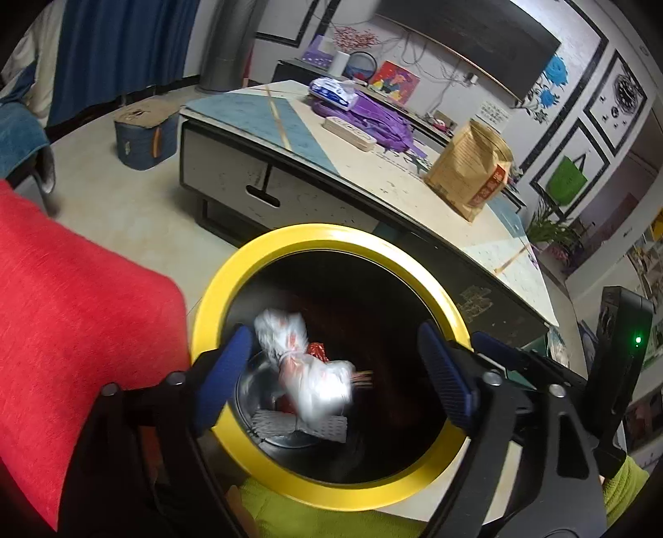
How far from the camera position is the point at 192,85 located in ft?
5.24

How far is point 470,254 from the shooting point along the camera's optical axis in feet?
1.80

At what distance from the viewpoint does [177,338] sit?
12.3 cm

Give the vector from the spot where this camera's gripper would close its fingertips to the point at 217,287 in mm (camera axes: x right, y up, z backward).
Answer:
(-87, 16, -51)

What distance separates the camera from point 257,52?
1596 millimetres

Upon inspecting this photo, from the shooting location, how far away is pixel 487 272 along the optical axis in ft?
1.78

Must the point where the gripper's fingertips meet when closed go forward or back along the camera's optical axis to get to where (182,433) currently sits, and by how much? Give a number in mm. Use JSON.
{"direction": "back", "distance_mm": 82}

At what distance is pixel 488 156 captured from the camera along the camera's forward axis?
1.723 ft

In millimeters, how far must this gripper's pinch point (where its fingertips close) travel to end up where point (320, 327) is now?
270

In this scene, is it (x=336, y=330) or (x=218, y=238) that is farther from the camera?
(x=218, y=238)

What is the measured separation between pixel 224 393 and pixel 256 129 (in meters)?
0.60

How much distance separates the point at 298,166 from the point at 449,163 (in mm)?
400

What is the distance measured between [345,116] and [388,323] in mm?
686

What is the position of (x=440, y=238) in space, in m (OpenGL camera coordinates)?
(0.244, 0.055, -0.535)

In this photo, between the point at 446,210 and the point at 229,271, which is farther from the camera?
the point at 446,210

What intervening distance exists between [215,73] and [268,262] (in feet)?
7.08

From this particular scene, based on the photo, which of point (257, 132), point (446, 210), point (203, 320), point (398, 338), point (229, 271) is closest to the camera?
point (203, 320)

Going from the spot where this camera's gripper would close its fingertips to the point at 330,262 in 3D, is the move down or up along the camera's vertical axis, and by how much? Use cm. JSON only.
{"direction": "up", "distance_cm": 3.6}

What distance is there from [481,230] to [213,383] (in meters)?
0.78

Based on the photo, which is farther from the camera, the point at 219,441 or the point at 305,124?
the point at 305,124

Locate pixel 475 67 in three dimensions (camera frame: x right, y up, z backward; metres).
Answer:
(1.013, 1.375, -1.166)

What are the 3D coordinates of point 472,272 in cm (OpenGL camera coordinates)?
(34.6, -2.4, -55.8)

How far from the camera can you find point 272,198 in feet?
2.05

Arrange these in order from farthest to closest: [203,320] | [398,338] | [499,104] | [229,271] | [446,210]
[499,104] > [446,210] > [398,338] > [229,271] > [203,320]

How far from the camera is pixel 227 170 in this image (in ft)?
1.98

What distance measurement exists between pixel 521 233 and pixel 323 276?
1.04m

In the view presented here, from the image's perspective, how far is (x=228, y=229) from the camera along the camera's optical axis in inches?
32.00
